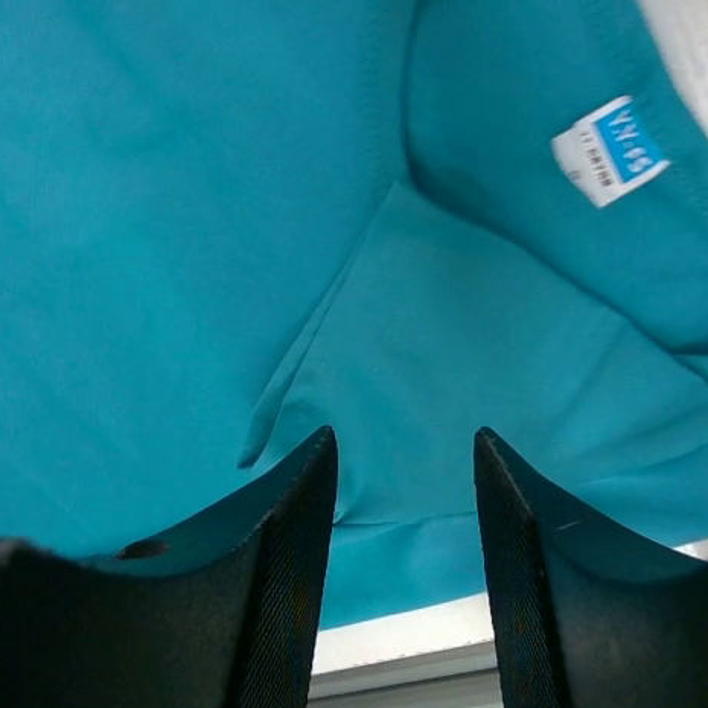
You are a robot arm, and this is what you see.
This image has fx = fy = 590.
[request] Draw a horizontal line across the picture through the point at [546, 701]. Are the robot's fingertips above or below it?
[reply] Above.
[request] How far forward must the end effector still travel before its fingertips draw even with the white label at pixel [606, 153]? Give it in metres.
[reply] 0.082 m.
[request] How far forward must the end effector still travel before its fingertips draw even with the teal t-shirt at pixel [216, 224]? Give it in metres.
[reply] 0.107 m.
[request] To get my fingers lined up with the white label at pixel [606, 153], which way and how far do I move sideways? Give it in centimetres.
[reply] 6.0 cm right.
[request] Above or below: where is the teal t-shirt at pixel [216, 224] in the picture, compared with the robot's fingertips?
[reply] Above.
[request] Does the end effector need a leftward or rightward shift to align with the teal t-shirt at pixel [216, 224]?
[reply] Left.
